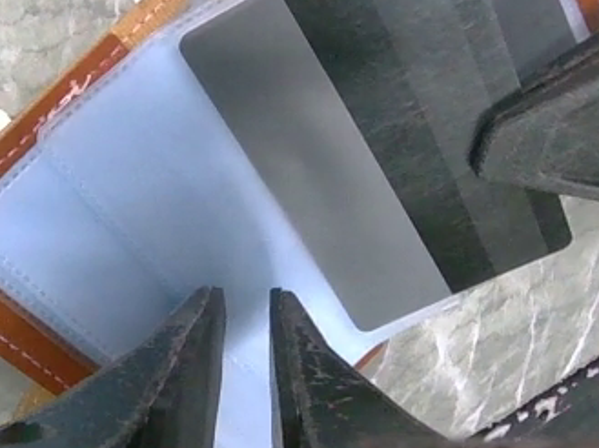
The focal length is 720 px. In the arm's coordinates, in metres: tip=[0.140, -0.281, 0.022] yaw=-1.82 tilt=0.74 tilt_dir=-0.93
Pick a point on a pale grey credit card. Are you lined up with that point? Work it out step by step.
Pale grey credit card: at (375, 126)
Going straight down, the gripper lands at: (257, 295)
Gap right in the picture ≈ 0.021 m
Gap up in the picture ≈ 0.037 m
Picture right, in the arm's axes = (cos(yaw), sin(yaw)) = (cos(-1.82), sin(-1.82)) = (-0.247, -0.969)
Picture up, in the arm's axes = (-sin(yaw), cos(yaw)) = (0.969, -0.247)
Move = gap right × picture right + gap up × picture up = 0.021 × (-0.247, -0.969) + 0.037 × (0.969, -0.247) = (0.031, -0.029) m
Goal = tip + move = (0.140, -0.281) + (0.031, -0.029) = (0.171, -0.310) m
Distance to move = √(0.031² + (-0.029)²) = 0.042 m
Lined up (within 0.02 m)? 0.042 ≥ 0.02, so no
